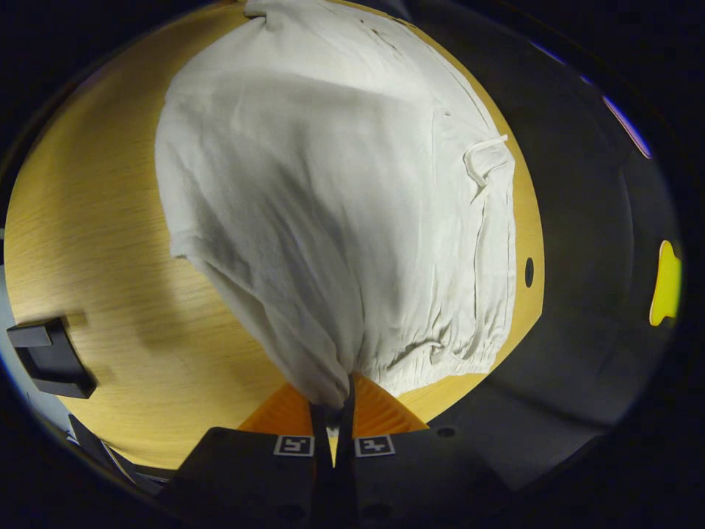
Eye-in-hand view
Question: Looking at this photo, would you say point column 205, row 345 is nearer to the camera than point column 484, row 386? Reply YES or NO.
Answer: YES

Question: Which object lies further away from the lens, point column 525, row 300 or point column 322, row 373?
Answer: point column 525, row 300

Question: How far away does point column 159, row 325 sit from the point where this was shot?
Answer: approx. 0.091 m

Question: I'd like to know the distance between point column 236, row 275 and point column 484, row 386.
Answer: approx. 0.716 m

Question: 0.2 m: is point column 236, row 275 farther than that from the camera? Reply YES or NO.
Answer: NO

Question: i need the depth for point column 230, row 281
Answer: approx. 0.106 m

